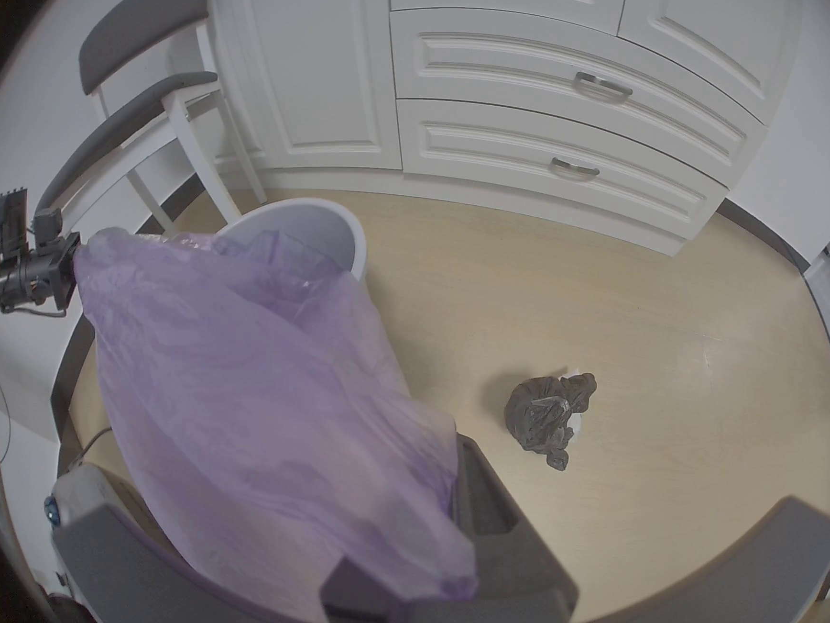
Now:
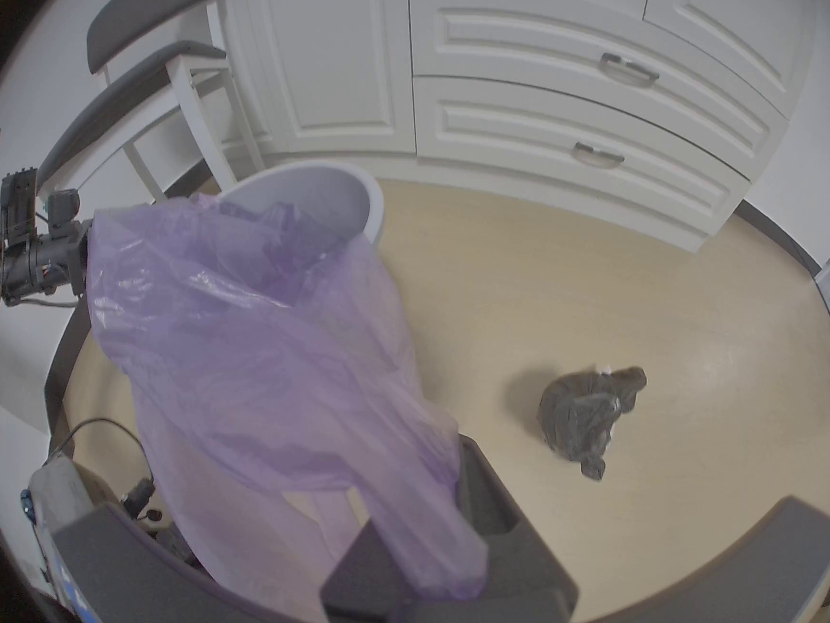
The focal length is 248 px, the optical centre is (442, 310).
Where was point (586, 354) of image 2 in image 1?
[560, 358]
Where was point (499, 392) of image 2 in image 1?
[477, 393]
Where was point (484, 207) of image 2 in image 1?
[466, 220]
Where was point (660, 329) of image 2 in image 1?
[631, 333]
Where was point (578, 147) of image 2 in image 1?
[554, 162]
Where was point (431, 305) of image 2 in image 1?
[417, 316]
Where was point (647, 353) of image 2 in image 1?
[621, 355]
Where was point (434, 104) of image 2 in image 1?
[418, 124]
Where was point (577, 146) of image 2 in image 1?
[554, 161]
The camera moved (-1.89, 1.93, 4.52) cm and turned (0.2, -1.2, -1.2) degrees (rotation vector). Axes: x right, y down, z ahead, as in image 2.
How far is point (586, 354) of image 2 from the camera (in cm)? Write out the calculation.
Match in image 1: (560, 358)
Lens distortion: too large to triangulate
Estimated depth ≈ 35.5 cm
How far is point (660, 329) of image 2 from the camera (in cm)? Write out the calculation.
Match in image 1: (631, 333)
Lens distortion: too large to triangulate
Estimated depth ≈ 37.7 cm
